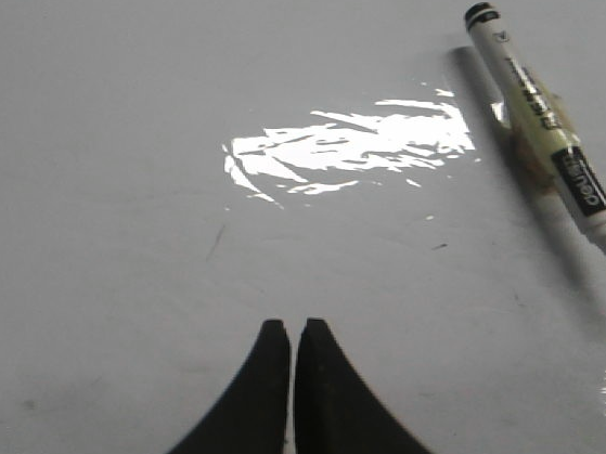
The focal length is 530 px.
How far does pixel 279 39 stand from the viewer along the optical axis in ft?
0.830

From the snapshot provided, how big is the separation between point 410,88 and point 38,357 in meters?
0.192

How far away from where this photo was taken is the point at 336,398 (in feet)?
0.272

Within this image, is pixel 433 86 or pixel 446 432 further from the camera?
pixel 433 86

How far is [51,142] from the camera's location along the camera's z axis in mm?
223

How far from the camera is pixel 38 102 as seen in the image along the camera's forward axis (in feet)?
0.749

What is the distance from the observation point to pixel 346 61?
252 millimetres

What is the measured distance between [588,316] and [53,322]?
20.2 cm

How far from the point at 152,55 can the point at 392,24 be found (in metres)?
0.118

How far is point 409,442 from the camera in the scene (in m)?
0.074

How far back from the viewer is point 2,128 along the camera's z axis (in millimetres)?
223

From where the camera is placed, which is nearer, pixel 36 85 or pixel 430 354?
pixel 430 354

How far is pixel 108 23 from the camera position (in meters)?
0.246

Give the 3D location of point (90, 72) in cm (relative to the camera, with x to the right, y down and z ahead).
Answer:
(-9.5, -6.9, 23.6)

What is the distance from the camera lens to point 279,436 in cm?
7.4

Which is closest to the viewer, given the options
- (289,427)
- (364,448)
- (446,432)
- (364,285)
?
(364,448)

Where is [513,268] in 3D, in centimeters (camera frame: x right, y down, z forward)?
(8.5, 1.7, 22.1)

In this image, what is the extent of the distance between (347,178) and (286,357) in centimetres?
14.3

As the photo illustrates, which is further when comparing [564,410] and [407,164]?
[407,164]

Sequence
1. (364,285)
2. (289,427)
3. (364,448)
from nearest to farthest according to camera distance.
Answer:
(364,448) → (289,427) → (364,285)

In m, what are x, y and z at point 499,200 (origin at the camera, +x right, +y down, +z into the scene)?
(0.084, -0.011, 0.232)

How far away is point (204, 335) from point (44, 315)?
5.9cm

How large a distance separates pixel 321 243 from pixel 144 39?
127 millimetres
